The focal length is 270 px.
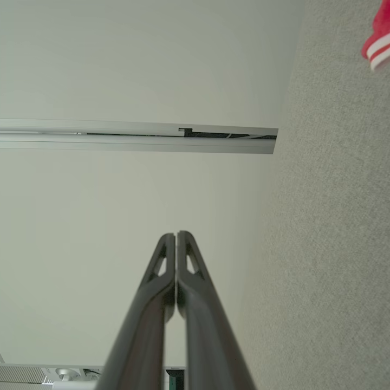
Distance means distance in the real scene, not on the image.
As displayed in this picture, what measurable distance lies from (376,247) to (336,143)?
0.094 meters

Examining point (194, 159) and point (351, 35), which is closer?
point (351, 35)

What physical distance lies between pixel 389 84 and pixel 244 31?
0.515 metres

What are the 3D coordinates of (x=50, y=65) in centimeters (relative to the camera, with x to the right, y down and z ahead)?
(-32.8, -29.7, 60.3)

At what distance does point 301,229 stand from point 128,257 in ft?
2.057

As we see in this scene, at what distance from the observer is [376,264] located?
0.177 m

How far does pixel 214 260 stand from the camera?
0.811m

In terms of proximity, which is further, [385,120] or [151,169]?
[151,169]

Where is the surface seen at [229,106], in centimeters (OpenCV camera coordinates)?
(8.2, -21.3, 66.9)

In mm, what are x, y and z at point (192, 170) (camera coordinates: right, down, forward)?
(-10, -65, 718)

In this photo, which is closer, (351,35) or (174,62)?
(351,35)

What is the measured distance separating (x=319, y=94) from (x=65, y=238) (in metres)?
0.732

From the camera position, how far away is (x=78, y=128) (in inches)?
25.62

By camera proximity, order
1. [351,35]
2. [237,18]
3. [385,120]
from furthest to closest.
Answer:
[237,18], [351,35], [385,120]

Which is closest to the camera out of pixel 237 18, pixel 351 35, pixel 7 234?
pixel 351 35

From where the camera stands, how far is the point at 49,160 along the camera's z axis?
2.214 feet

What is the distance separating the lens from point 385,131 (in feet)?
0.597

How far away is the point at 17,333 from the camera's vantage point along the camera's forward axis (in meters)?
0.879

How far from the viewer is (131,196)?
727 millimetres

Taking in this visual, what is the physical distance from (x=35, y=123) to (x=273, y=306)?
25.79 inches

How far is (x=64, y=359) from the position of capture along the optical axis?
36.58 inches

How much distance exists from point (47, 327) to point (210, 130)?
87.0 cm

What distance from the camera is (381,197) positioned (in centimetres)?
17.8
